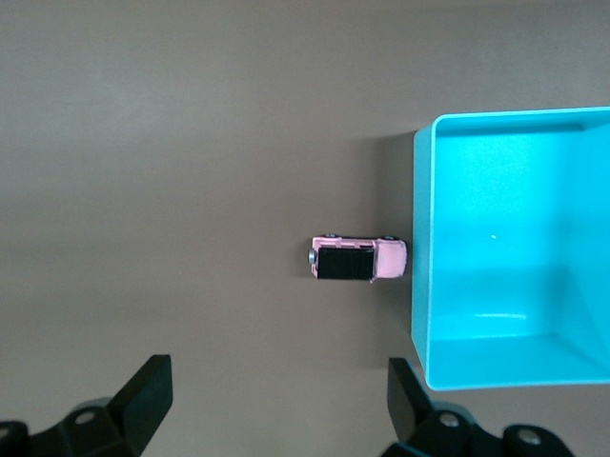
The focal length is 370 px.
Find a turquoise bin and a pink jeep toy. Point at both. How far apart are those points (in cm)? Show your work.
Turquoise bin: at (511, 195), depth ≈ 48.1 cm
Pink jeep toy: at (337, 257), depth ≈ 45.8 cm
Difference across the image ≈ 24.3 cm
Depth difference = 48.1 − 45.8 = 2.3 cm
Straight-line distance = √(difference across the image² + depth difference²) = √(24.3² + 2.3²) = 24.4 cm
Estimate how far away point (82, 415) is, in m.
0.11
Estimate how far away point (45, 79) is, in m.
0.46
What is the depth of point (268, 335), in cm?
52.5
